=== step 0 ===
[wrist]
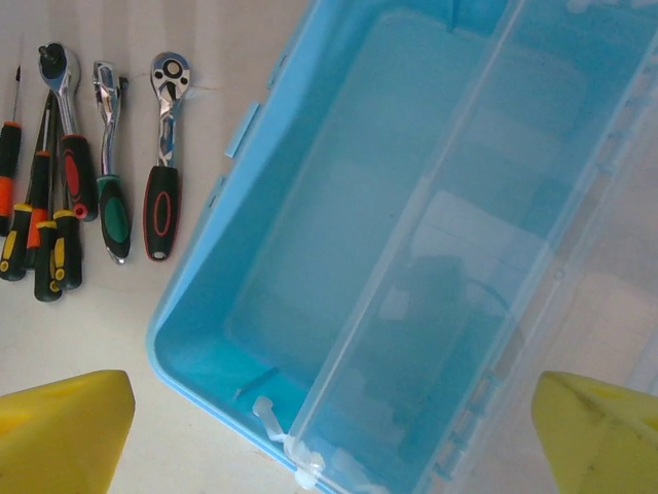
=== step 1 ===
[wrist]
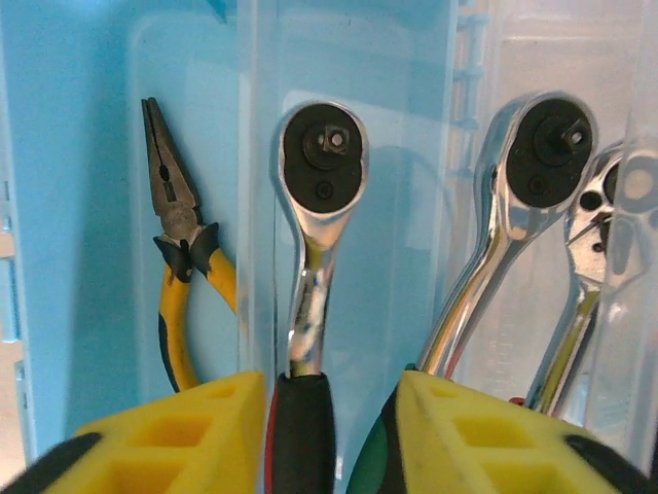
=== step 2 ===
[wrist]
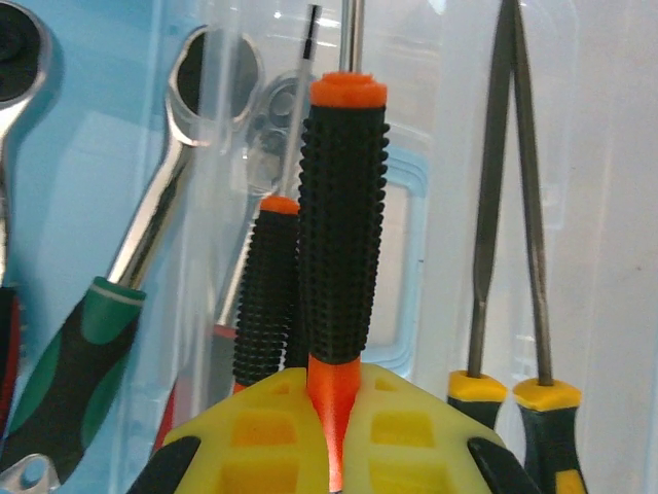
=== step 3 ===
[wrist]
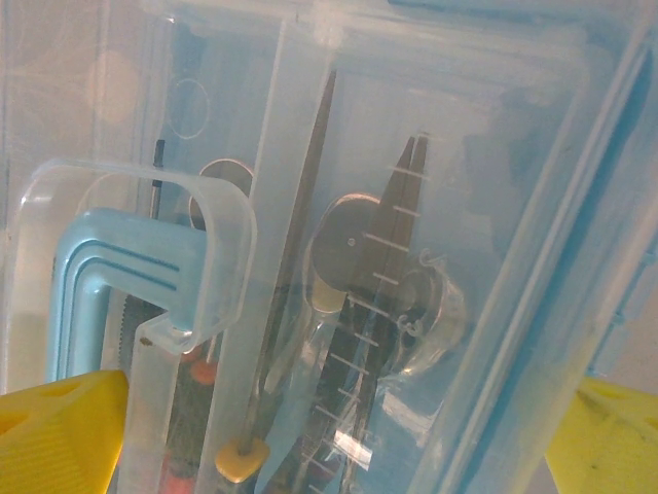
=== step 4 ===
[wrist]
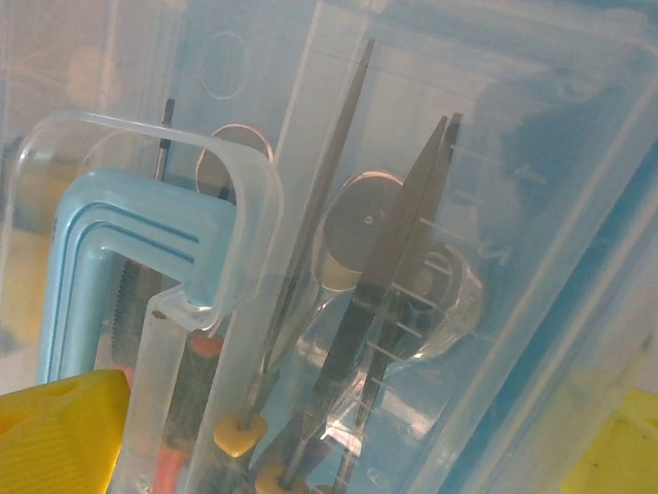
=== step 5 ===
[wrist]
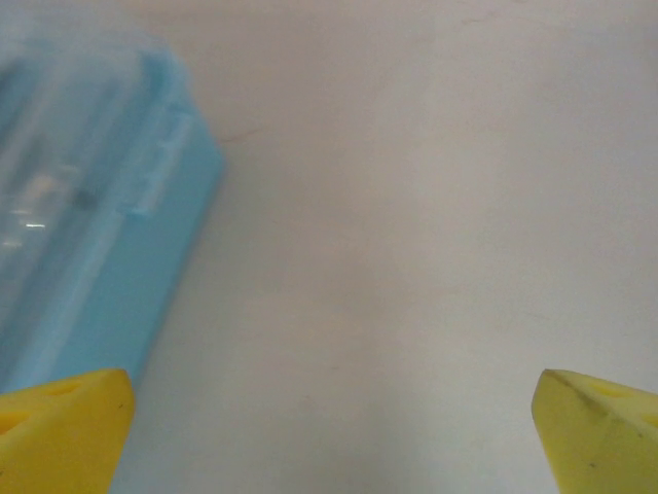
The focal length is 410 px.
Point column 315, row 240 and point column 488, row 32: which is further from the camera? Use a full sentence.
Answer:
Between point column 315, row 240 and point column 488, row 32, the object deeper in the scene is point column 488, row 32.
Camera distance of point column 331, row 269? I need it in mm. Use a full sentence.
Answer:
Point column 331, row 269 lies at roughly 210 mm from the camera.
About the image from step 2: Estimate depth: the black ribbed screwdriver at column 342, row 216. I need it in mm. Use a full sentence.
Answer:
Measured from the camera, the black ribbed screwdriver at column 342, row 216 is 69 mm away.
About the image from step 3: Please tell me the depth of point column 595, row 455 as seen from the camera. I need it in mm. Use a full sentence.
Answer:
Measured from the camera, point column 595, row 455 is 74 mm away.
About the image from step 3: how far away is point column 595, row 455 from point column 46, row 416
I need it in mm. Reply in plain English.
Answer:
Straight-line distance, point column 46, row 416 to point column 595, row 455: 99 mm.
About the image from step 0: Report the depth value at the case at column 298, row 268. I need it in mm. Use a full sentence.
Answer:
Measured from the camera, the case at column 298, row 268 is 265 mm away.
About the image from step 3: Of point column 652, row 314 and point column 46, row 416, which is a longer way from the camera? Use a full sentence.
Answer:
Measured from the camera, the farther of point column 652, row 314 and point column 46, row 416 is point column 652, row 314.
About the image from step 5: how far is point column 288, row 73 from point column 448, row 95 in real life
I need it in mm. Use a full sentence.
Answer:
Point column 448, row 95 and point column 288, row 73 are 106 mm apart.
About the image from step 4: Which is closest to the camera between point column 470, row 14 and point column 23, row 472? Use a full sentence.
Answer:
In the comparison between point column 470, row 14 and point column 23, row 472, the closer to the camera is point column 23, row 472.
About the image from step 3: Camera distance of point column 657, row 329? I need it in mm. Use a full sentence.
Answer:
From the lens, point column 657, row 329 is about 143 mm away.
